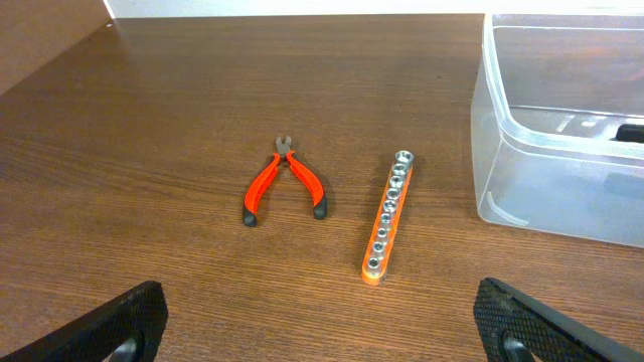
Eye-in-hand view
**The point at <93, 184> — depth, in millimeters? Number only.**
326

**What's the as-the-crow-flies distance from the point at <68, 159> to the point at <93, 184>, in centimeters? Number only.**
6

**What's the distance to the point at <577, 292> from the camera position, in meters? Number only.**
0.22

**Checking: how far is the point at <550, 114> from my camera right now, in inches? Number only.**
13

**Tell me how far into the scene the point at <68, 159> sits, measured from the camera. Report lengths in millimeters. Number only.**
357

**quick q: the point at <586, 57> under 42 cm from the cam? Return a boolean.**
true

